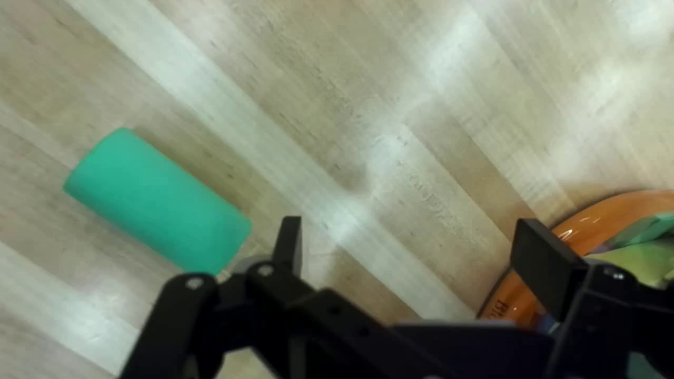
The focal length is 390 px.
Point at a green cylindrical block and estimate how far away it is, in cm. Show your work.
Pixel: (127, 182)
Edge pixels: (88, 154), (230, 258)
Span in pixels = sqrt((230 - 88)^2 + (258 - 154)^2) = 176 px
True span: about 7.4 cm
Depth = focal length * true span / span in pixels = 390 * 7.4 / 176 = 16.4 cm
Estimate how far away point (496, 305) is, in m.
0.256
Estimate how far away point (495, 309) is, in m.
0.256
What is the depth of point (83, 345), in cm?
20.3
